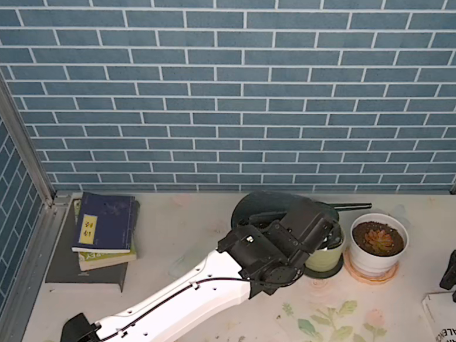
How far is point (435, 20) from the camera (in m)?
0.900
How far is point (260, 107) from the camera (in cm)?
105.0
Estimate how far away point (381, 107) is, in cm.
105.7
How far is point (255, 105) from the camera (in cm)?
104.5
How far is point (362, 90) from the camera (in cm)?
102.4
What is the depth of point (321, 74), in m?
0.989
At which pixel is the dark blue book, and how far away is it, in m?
(97, 209), 1.087 m
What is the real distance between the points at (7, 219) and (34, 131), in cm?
23.6
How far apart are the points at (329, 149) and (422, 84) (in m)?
0.269
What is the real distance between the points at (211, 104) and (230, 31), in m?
0.186
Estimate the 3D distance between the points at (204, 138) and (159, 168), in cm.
17.1
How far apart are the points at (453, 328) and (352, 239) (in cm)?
28.2
